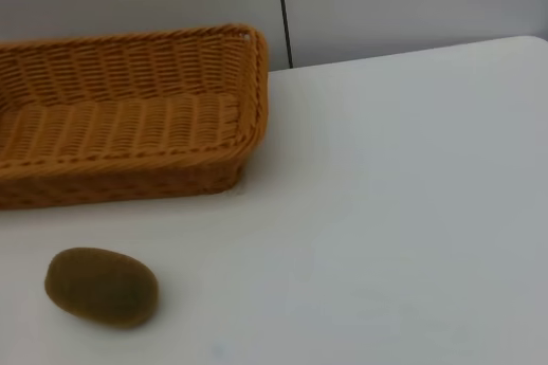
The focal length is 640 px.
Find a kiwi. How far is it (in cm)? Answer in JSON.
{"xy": [107, 288], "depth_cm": 43.0}
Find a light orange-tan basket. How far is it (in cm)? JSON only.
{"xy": [135, 114], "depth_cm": 62.9}
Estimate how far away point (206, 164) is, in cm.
48.8
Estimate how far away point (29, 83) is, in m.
0.62
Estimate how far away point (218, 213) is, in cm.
53.4
